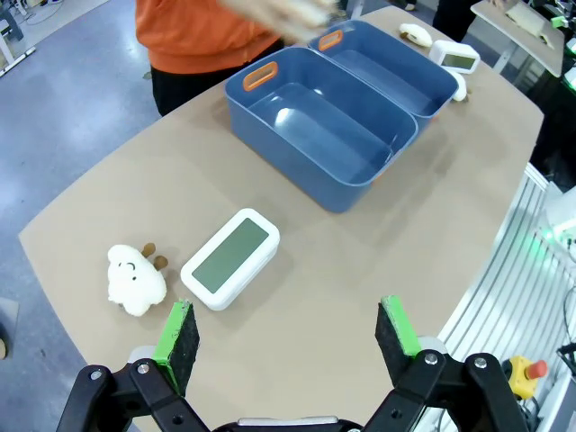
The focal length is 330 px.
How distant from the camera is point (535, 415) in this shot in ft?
1.606

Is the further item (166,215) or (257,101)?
(257,101)

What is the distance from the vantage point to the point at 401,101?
0.629m

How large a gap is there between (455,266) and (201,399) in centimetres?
43.5

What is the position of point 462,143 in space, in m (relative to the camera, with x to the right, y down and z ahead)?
(0.371, -0.164, 0.613)

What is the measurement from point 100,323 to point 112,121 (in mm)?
1653

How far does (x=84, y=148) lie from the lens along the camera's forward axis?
1571 millimetres

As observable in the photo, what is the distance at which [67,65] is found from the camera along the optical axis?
74.54 inches

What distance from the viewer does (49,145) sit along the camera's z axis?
1559 mm

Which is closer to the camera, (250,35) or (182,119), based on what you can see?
(182,119)

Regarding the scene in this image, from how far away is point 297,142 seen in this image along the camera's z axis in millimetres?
549

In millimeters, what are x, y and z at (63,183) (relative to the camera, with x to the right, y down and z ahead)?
(-1207, -203, 1461)

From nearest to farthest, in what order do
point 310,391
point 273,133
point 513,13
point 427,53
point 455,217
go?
point 310,391 < point 273,133 < point 455,217 < point 427,53 < point 513,13

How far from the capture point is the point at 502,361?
562 mm

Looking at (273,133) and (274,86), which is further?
(274,86)

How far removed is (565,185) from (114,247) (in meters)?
2.181

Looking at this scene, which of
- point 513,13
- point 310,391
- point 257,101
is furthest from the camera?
point 513,13

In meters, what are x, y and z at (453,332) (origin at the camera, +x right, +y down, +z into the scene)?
(0.341, 0.230, 0.586)

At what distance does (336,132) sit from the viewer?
56.9cm

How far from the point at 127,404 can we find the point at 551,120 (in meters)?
2.145

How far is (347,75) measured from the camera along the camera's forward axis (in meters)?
0.527

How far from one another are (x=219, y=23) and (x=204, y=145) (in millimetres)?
257

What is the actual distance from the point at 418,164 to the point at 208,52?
1.556ft
